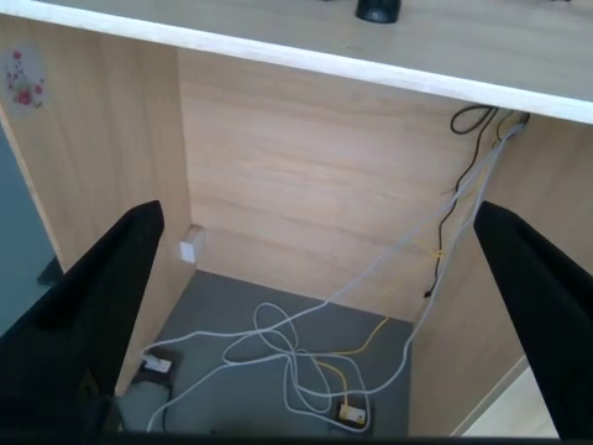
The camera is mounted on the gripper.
**how far away is the point at (550, 87) from the camera in this shot
Options: 583 mm | 997 mm | 340 mm**
340 mm

**What's the camera's distance to the point at (518, 162)?
Options: 453 mm | 773 mm**
773 mm

**So how far away from us is the point at (297, 171) in this picture?
Options: 3278 mm | 1017 mm | 1502 mm | 2219 mm**
1017 mm

**Please tell me the depth of the point at (31, 162) as seen from the camera.
Options: 145 mm | 1065 mm | 548 mm | 282 mm**
548 mm

